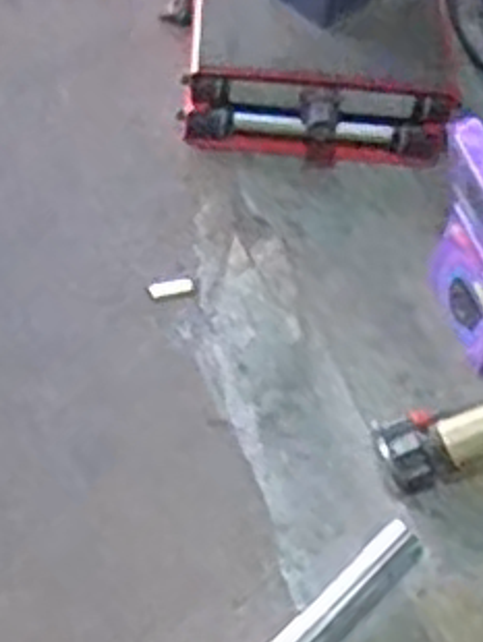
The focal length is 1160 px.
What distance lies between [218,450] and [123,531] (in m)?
0.097

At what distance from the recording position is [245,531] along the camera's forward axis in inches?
32.44

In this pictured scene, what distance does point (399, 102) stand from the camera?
1019 mm

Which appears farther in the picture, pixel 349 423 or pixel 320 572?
pixel 349 423

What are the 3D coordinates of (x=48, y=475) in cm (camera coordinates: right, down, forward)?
(-14.0, 11.2, 84.0)

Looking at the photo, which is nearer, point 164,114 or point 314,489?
point 314,489

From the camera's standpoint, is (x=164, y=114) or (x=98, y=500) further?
(x=164, y=114)

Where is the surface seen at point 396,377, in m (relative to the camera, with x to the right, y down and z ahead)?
(0.122, 0.044, 0.939)

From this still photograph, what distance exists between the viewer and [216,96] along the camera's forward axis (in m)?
0.998

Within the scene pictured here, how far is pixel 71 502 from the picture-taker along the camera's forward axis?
32.51 inches

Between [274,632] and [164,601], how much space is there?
0.074 meters

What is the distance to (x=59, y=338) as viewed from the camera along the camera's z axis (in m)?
0.915

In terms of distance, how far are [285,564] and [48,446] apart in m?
0.193

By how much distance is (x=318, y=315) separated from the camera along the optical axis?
3.115ft

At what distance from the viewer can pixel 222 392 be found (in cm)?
89.0

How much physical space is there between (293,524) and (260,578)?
50mm

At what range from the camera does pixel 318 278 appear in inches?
38.31

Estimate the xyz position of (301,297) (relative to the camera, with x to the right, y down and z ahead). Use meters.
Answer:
(0.048, -0.020, 0.950)

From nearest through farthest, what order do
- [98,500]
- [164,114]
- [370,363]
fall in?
[98,500]
[370,363]
[164,114]

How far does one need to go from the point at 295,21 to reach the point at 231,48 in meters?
0.062

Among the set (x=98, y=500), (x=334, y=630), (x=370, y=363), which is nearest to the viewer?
(x=334, y=630)

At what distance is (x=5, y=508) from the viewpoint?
32.03 inches

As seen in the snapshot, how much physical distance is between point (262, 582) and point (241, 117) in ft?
1.368
